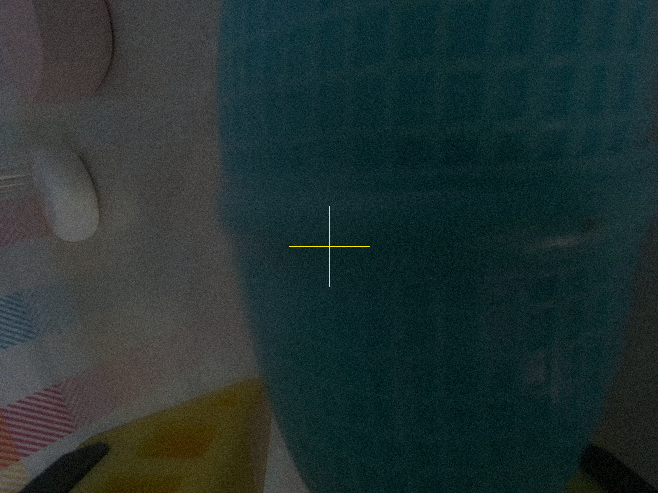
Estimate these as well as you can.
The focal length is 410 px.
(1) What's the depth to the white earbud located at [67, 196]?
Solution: 7.7 in
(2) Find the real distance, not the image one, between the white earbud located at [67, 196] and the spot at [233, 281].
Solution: 4.7 in
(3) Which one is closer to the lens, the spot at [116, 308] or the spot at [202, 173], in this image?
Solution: The spot at [202, 173]
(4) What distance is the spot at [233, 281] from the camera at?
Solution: 5.3 in
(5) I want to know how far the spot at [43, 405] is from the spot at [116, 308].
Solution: 23.1 in
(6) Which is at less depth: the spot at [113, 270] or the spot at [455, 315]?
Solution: The spot at [455, 315]
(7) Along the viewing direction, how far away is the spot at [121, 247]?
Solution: 8.2 in
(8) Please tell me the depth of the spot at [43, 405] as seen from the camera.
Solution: 26.3 in
